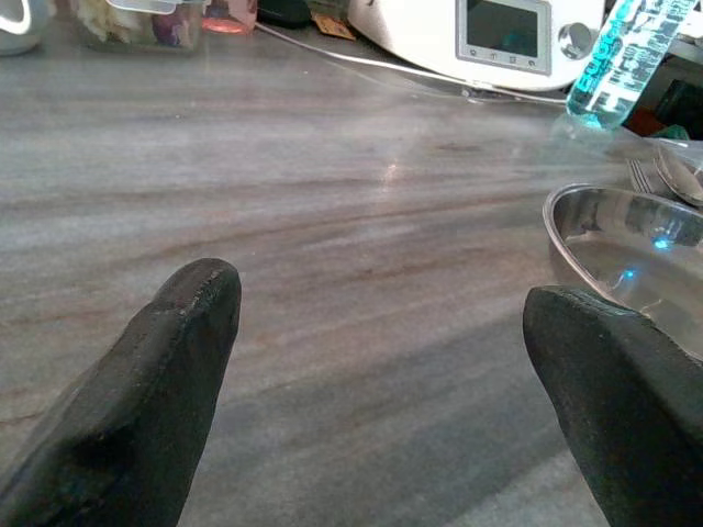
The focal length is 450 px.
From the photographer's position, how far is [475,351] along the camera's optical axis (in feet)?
0.584

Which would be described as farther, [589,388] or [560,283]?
[560,283]

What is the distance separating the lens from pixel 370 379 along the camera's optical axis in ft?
0.515

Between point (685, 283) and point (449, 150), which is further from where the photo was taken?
point (449, 150)

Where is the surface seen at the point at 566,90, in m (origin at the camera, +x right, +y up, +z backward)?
(0.245, 0.194, -0.508)

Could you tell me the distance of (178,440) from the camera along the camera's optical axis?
6.9cm

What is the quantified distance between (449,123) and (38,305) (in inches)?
13.31

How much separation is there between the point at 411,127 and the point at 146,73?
0.687 feet

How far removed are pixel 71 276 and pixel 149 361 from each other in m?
0.127

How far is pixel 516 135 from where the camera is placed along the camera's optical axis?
40.8cm

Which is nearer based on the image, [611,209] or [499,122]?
[611,209]

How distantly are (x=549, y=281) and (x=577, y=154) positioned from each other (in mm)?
229

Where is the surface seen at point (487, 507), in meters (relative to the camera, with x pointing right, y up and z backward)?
(0.039, -0.073, -0.129)

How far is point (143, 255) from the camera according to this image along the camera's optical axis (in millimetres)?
181

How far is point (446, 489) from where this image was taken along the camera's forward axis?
0.131 meters

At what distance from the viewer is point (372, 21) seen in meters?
0.498

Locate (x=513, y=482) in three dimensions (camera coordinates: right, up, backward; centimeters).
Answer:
(5.0, -7.0, -13.7)

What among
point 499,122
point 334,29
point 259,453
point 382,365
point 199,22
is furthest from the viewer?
point 334,29

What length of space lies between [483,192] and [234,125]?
0.171 metres

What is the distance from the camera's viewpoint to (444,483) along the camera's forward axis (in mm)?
133

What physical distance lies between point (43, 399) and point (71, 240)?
0.075m

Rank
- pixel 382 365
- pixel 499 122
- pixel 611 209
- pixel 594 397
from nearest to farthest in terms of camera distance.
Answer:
1. pixel 594 397
2. pixel 382 365
3. pixel 611 209
4. pixel 499 122

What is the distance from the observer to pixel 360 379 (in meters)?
0.156
